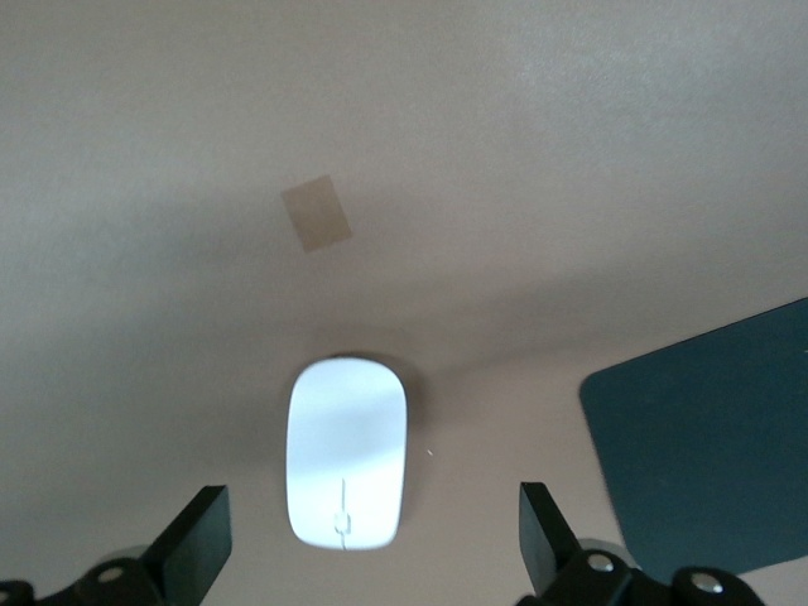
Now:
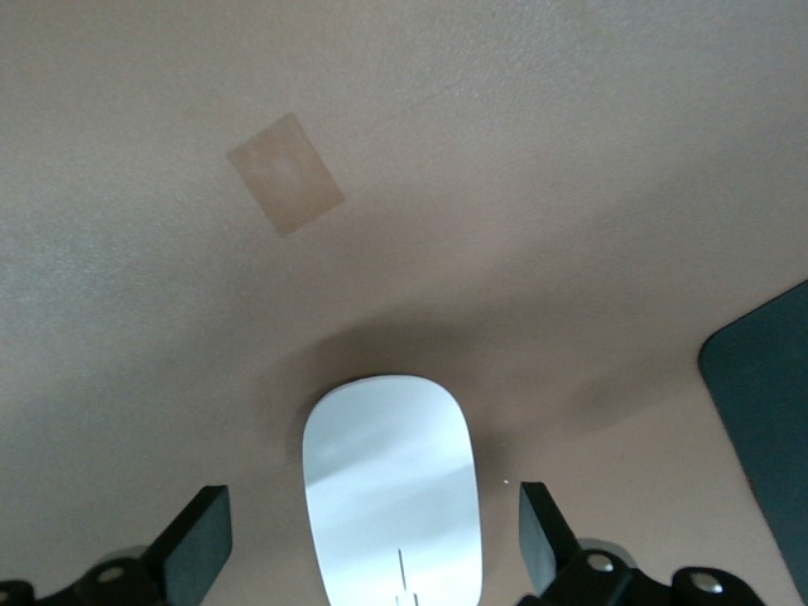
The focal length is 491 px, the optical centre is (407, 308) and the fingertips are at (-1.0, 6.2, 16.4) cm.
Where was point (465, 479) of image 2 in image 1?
[398, 439]
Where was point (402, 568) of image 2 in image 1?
[343, 493]
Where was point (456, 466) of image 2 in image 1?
[393, 429]
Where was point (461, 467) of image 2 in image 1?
[397, 432]
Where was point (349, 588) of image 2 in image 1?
[304, 499]
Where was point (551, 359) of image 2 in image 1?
[474, 369]
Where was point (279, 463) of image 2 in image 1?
[272, 405]
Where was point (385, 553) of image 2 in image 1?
[333, 478]
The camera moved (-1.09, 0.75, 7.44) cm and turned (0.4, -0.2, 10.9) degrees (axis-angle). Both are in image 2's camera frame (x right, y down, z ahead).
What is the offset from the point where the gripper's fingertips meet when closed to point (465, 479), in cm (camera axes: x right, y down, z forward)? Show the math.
Same point in image 1: (398, 439)
Lens distortion: small
Without the rotation = (398, 439) rotated by (-0.4, 0.2, -10.9) degrees = (425, 442)
Shift in x = 425 - 465 = -40 px
Pixels from centre = 425 - 407 = 18 px
Depth = (focal length * move right - pixels from centre * move ahead) / shift = (491 * (-1.09) - 18 * 7.44) / (-40) = (-535.19 - 133.92) / (-40) = -669.11 / (-40) = 16.7 cm
Right of the camera = (x - centre x) * depth / focal length = (465 - 407) * 16.7 / 491 = 2.0 cm
Down from the camera = (y - centre y) * depth / focal length = (479 - 308) * 16.7 / 491 = 5.8 cm
Offset = (right, down, depth) - fingertips = (2.0, 5.8, 16.7) - (-1.0, 6.2, 16.4) = (3.0, -0.4, 0.3) cm
If I closed now, would that point be between the fingertips? maybe
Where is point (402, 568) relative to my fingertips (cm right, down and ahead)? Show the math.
Same point in image 1: (343, 493)
Lens distortion: small
Without the rotation = (343, 493) rotated by (-0.4, 0.2, -10.9) degrees = (381, 505)
Shift in y = 505 - 568 = -63 px
Pixels from centre = 505 - 308 = 197 px
Depth = (focal length * move down - pixels from centre * move ahead) / shift = (491 * 0.75 - 197 * 7.44) / (-63) = (368.25 - 1465.68) / (-63) = -1097.43 / (-63) = 17.4 cm
Right of the camera = (x - centre x) * depth / focal length = (402 - 407) * 17.4 / 491 = -0.2 cm
Down from the camera = (y - centre y) * depth / focal length = (568 - 308) * 17.4 / 491 = 9.2 cm
Offset = (right, down, depth) - fingertips = (-0.2, 9.2, 17.4) - (-1.0, 6.2, 16.4) = (0.8, 3.0, 1.0) cm
If I closed now, would that point be between the fingertips? no
